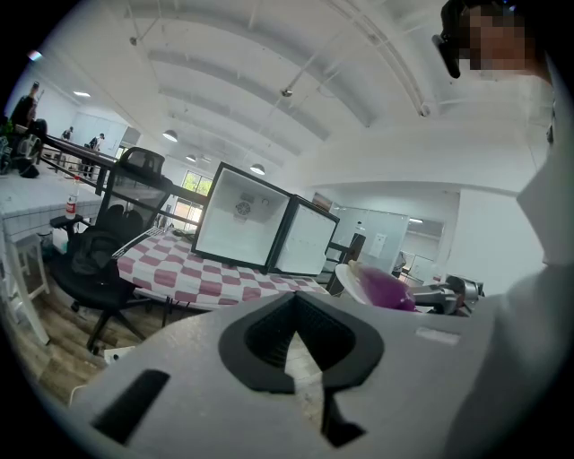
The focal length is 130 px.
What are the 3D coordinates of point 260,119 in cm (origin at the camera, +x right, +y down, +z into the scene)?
(-84.2, -313.4, 325.3)

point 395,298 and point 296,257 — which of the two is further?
point 296,257

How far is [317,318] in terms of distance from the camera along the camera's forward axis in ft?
0.259

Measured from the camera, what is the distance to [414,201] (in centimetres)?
221.8

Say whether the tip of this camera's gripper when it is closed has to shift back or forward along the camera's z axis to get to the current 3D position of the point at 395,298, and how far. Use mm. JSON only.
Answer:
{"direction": "forward", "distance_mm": 36}

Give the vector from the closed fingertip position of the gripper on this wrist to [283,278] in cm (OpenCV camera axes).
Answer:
(-4.6, 27.2, 73.4)

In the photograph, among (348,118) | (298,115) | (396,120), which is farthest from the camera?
(298,115)

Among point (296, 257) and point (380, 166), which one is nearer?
point (296, 257)

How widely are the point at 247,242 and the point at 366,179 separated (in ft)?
7.570

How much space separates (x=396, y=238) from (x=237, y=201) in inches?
156.23

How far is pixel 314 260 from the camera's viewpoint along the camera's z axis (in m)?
0.910

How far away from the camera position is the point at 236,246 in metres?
0.906

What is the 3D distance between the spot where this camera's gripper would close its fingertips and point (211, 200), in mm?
664

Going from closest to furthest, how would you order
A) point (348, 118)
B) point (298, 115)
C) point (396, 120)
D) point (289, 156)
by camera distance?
point (396, 120)
point (348, 118)
point (298, 115)
point (289, 156)

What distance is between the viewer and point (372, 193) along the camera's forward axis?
9.008ft

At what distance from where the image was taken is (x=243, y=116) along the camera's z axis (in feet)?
10.664

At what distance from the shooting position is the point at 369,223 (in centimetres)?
380.6

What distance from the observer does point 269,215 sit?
94.9 cm

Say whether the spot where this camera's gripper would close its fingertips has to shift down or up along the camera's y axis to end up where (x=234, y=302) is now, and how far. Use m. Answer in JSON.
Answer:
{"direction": "down", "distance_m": 0.284}

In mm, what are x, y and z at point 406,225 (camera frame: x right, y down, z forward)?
(3119, -71, 2964)

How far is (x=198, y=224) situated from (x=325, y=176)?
3.122 meters

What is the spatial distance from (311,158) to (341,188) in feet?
4.638

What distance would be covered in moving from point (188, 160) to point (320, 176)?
521.3 cm

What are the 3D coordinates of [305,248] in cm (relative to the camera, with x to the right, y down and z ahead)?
(10.0, 13.3, 85.7)

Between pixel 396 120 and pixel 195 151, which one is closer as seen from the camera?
pixel 396 120

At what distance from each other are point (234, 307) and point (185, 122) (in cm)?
626.1

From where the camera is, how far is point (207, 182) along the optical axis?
4964 mm
